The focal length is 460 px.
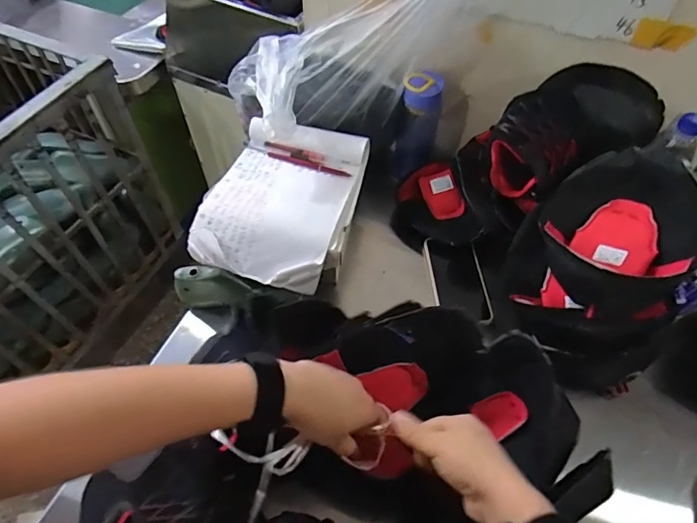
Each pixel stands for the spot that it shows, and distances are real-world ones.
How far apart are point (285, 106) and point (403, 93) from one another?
19.7 centimetres

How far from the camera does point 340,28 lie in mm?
657

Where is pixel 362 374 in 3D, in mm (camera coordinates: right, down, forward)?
(14, 114, 463)

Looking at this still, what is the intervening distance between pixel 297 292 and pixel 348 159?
22.9 centimetres

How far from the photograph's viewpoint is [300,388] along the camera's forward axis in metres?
0.36

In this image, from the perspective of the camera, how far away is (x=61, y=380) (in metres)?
0.30

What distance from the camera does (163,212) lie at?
1.38 metres

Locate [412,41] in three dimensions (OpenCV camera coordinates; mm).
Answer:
(91, -311, 647)

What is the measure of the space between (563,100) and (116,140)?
1.09 metres

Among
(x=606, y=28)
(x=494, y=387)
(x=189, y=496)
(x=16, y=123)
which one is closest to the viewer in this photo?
(x=189, y=496)

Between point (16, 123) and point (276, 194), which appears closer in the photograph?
point (276, 194)

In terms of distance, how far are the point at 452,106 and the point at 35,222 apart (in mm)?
916

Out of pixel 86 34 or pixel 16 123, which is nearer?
pixel 16 123

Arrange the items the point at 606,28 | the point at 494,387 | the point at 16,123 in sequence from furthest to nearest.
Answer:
the point at 16,123 → the point at 606,28 → the point at 494,387

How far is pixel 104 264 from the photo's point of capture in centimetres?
126.1

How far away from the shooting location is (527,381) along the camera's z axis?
20.09 inches

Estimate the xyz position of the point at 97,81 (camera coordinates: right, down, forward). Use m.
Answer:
(-0.532, -0.381, 0.971)

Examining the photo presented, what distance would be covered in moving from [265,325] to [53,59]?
106.1cm

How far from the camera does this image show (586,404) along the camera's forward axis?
62.6 centimetres

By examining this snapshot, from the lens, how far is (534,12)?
0.60 m

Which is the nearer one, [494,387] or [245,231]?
[494,387]

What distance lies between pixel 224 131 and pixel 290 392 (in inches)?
43.99

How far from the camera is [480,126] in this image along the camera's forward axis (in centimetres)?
76.7
